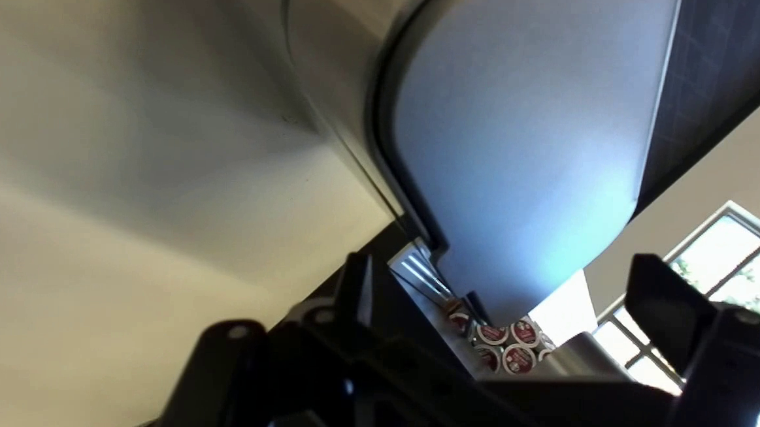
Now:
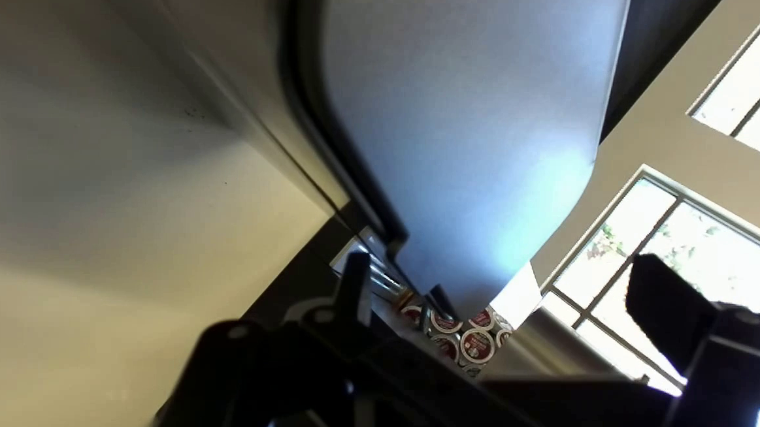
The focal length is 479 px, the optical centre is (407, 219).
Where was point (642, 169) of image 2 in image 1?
[727, 206]
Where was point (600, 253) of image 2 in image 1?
hidden
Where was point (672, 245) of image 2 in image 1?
[756, 291]
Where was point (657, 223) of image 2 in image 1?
[739, 265]
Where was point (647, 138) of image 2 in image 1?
[736, 173]
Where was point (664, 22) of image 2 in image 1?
out of view
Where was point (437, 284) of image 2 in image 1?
[472, 291]
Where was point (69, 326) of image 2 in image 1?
[167, 286]
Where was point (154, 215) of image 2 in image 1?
[245, 202]
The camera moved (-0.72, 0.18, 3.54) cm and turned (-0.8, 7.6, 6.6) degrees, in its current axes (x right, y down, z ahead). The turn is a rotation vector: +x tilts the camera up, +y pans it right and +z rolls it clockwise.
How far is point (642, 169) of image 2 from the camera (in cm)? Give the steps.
In image 1: (727, 206)
Lens distortion: small
With the camera's turn undone = (727, 206) rotated by (0.8, -7.6, -6.6) degrees = (639, 170)
Shift in x = 639 - 642 = -3 px, too small to triangulate
Estimated depth ~ 399.8 cm
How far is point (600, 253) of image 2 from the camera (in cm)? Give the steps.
In image 1: hidden, so can't triangulate
Estimated depth ~ 400.3 cm
